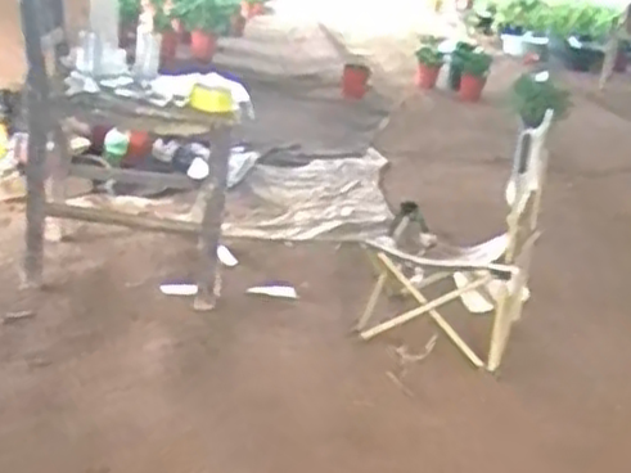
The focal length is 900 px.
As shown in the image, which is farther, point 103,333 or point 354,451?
point 103,333

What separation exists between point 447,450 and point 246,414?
14.09 inches

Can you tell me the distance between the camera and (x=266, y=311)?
1.961 meters

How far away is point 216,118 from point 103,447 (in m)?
0.674

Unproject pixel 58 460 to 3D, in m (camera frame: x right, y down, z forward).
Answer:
(-0.397, 0.346, 1.384)

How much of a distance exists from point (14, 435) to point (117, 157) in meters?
1.279

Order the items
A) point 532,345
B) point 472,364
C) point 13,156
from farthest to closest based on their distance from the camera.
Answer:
point 13,156 > point 532,345 > point 472,364

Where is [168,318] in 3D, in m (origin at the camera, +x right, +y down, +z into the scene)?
(-0.302, 0.168, 1.845)

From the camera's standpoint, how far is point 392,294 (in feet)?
6.691

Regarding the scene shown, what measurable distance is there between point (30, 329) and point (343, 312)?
0.643 meters

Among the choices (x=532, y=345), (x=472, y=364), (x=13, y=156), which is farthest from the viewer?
(x=13, y=156)

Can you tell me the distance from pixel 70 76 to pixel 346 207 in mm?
1021

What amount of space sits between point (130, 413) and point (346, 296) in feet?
2.033

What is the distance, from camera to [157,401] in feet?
5.097

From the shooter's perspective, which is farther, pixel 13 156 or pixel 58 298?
pixel 13 156

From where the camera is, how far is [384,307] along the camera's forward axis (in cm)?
200.5

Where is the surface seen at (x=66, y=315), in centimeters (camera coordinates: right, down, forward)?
(-50.6, 16.1, 182.0)

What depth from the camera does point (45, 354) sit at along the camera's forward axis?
1.707 m

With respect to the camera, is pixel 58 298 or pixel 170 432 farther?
pixel 58 298

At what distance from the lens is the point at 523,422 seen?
1629mm

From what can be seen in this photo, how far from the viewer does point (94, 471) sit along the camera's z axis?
137.5 cm

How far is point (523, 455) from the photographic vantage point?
153.9 centimetres

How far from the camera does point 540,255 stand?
2.461 metres
